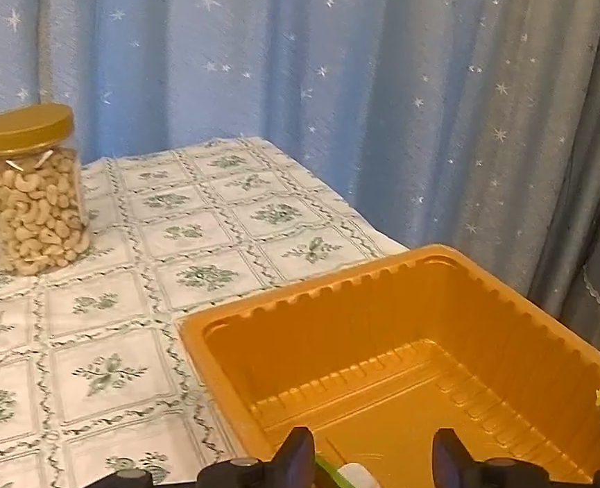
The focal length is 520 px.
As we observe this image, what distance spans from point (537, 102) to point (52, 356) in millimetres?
1109

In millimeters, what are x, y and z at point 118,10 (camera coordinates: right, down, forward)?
(-277, -351, 685)

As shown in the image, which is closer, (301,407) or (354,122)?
(301,407)

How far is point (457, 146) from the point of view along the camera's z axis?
109.8cm

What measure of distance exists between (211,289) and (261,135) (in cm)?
43.5

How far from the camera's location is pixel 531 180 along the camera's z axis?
1.156 metres

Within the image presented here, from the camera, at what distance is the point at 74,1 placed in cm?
60.2

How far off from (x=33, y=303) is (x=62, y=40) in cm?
40.7

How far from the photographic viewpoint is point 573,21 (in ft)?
3.162

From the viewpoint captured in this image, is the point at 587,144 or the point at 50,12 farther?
the point at 587,144

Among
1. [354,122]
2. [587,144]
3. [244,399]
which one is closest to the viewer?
[244,399]

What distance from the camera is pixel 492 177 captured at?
118.9cm

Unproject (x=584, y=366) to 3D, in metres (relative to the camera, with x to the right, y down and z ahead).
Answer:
(0.171, 0.071, 0.273)

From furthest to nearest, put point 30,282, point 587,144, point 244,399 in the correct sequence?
point 587,144
point 30,282
point 244,399

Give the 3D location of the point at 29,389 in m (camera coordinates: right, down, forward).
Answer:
(-0.193, 0.094, 0.319)

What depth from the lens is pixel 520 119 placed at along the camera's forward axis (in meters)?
1.106

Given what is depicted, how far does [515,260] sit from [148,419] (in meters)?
1.156

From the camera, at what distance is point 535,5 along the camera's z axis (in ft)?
3.218

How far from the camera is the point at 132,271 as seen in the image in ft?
1.466

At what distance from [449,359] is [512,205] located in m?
0.953

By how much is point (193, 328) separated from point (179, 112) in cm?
54.4

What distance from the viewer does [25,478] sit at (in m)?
0.257

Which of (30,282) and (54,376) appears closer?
(54,376)
